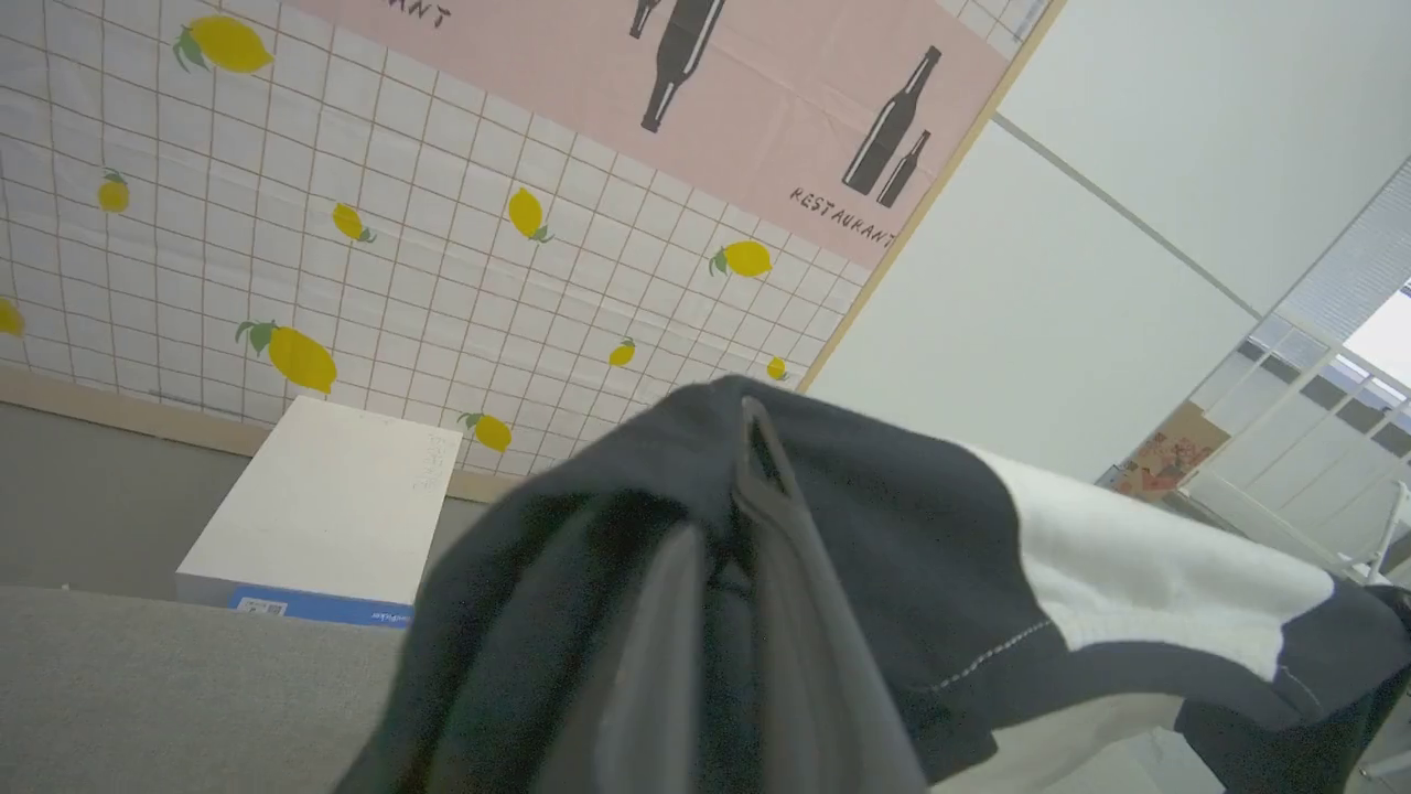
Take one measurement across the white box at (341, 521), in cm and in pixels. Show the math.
Real span ≈ 22.0 cm
Edges: (228, 494), (431, 544)
Span in pixels = √((431 - 228)² + (544 - 494)²) = 209 px
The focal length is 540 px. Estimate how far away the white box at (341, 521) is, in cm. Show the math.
Distance = focal length × real span / span in pixels = 540 × 22.0 / 209 = 56.8 cm
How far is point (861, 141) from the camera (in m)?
0.666
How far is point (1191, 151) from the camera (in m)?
0.860
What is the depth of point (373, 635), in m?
0.350
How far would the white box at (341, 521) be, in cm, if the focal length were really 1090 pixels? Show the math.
Distance = focal length × real span / span in pixels = 1090 × 22.0 / 209 = 114.7 cm
